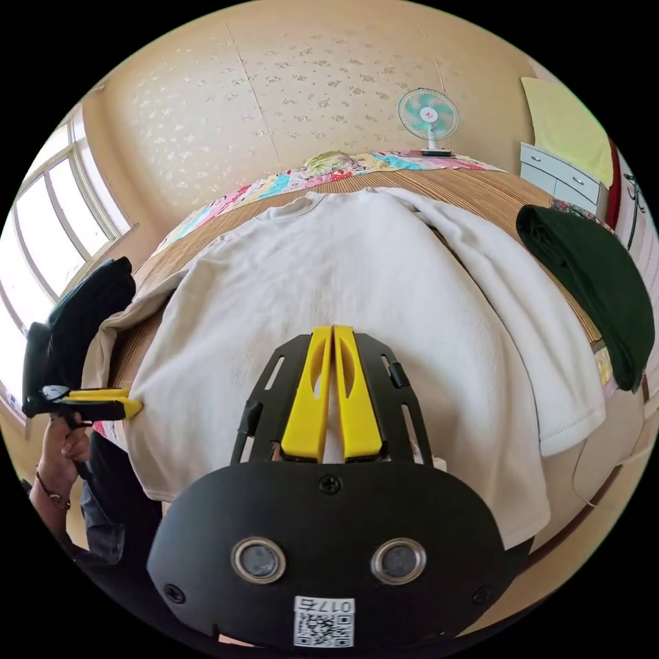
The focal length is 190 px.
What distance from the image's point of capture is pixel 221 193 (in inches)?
48.88

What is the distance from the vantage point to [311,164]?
3.194 ft

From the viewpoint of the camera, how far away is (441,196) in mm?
393
